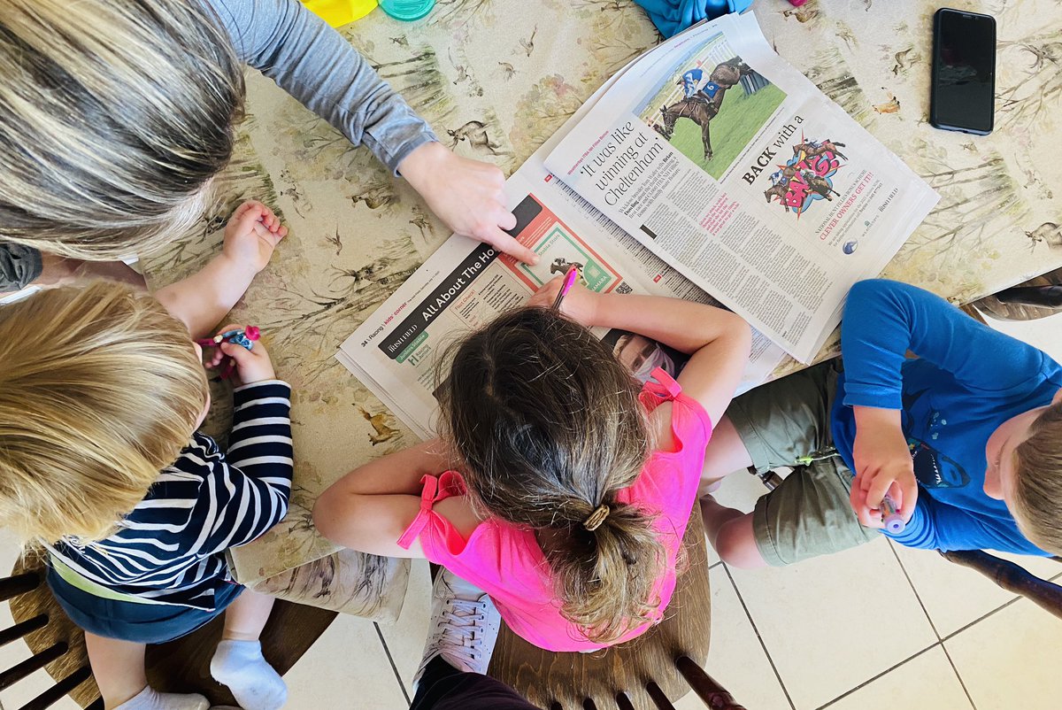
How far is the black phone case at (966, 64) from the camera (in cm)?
78.4
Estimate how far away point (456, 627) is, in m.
0.935
